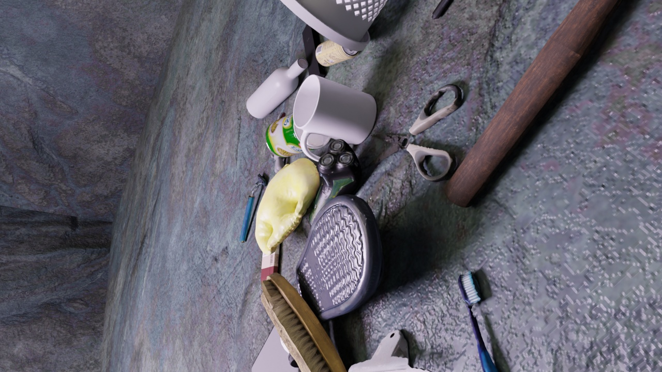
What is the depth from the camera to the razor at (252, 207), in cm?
95.2
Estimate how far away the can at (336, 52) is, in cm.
74.0
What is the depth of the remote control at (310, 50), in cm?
84.8
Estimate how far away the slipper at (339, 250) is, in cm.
56.8
